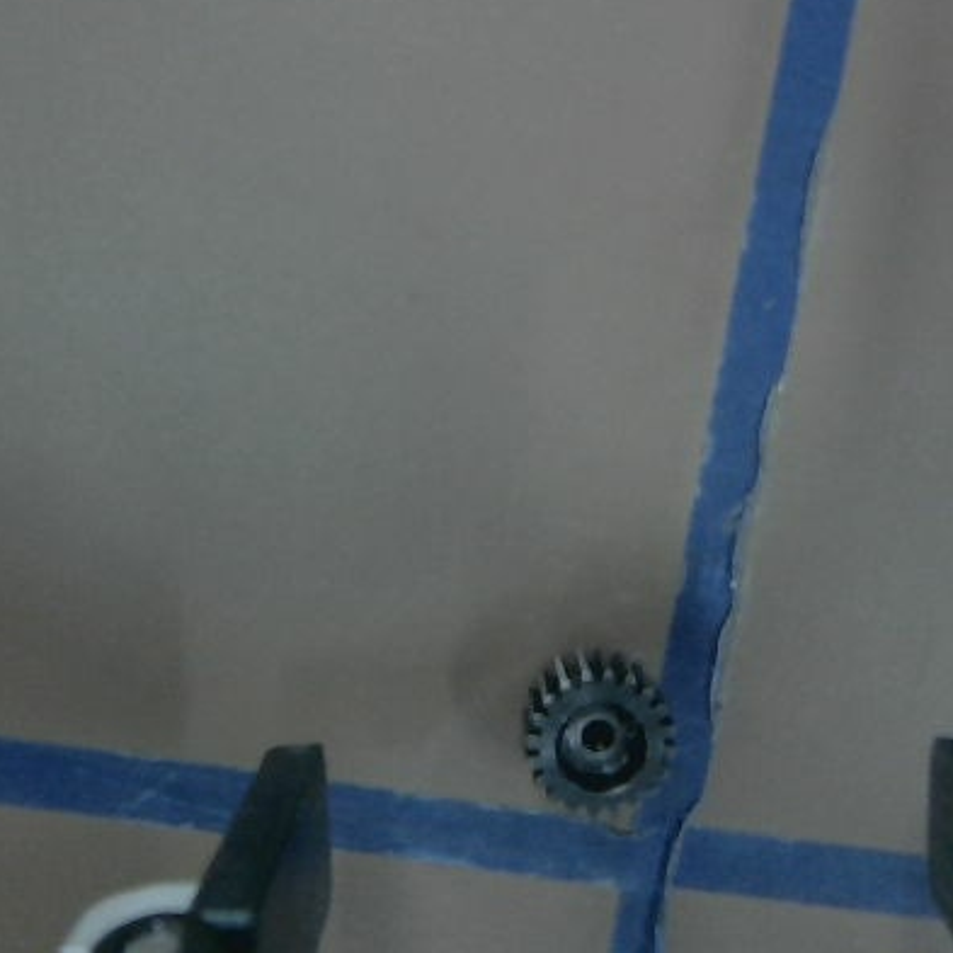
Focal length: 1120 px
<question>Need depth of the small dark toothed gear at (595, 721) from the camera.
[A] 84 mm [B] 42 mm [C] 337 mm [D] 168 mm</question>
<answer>D</answer>
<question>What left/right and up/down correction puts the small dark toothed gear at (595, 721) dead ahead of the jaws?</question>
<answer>Left by 3 mm, up by 5 mm</answer>
